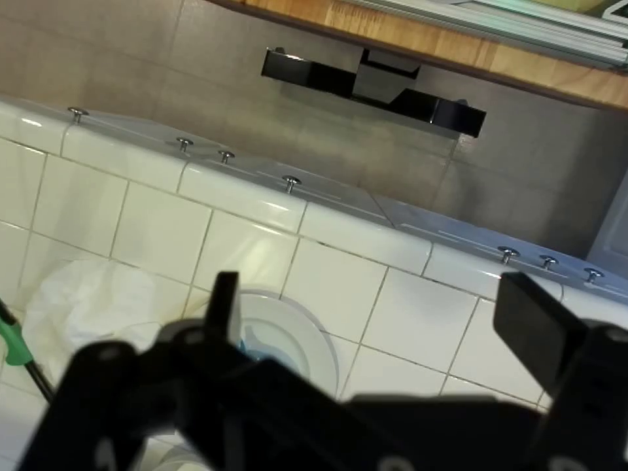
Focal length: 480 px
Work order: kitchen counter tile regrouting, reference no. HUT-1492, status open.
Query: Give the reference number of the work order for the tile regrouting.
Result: The work order's reference number is HUT-1492.
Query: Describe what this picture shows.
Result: A view from above of a white tiled counter with a round plate or bowl and crumpled white material on it, metal knobs along its front, a tiled floor beyond, a wooden edge at the top, and dark gripper parts in the foreground.
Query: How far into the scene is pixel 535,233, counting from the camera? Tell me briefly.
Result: Somewhere near 148.4 cm.
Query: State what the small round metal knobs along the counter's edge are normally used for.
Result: Pulling open drawers or cabinets
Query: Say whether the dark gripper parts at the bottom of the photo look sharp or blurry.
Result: Blurry
